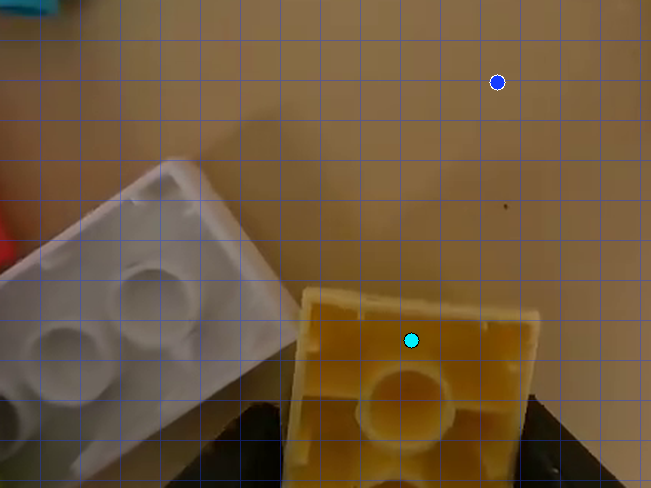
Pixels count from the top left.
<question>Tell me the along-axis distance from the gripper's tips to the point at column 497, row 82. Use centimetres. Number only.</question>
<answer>2.6</answer>
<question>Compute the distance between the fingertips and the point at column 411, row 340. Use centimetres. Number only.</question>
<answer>2.3</answer>
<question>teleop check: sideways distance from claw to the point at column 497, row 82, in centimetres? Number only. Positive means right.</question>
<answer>+1.7</answer>
